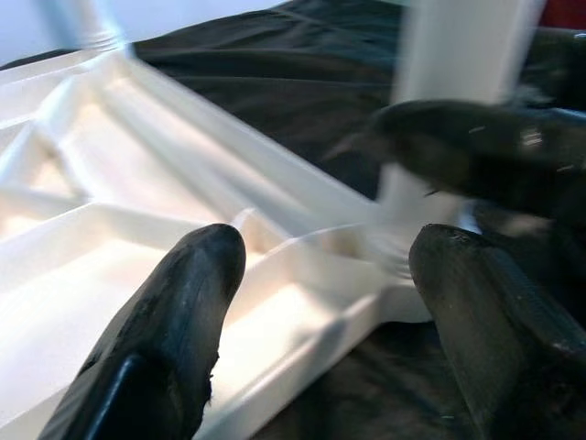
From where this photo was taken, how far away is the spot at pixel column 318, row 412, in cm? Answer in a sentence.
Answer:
The spot at pixel column 318, row 412 lies at roughly 13.4 cm from the camera.
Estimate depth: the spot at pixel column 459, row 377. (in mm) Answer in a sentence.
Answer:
The depth of the spot at pixel column 459, row 377 is 77 mm.
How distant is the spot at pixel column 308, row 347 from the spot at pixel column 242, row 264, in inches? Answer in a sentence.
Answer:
From the spot at pixel column 242, row 264 to the spot at pixel column 308, row 347 it is 2.1 in.
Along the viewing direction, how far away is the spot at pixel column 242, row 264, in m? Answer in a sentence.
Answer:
The spot at pixel column 242, row 264 lies at roughly 0.102 m from the camera.
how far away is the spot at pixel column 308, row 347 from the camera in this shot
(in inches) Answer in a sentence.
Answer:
Relative to the camera, the spot at pixel column 308, row 347 sits at a depth of 5.4 in.
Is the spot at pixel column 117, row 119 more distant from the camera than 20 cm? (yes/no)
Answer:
Yes.
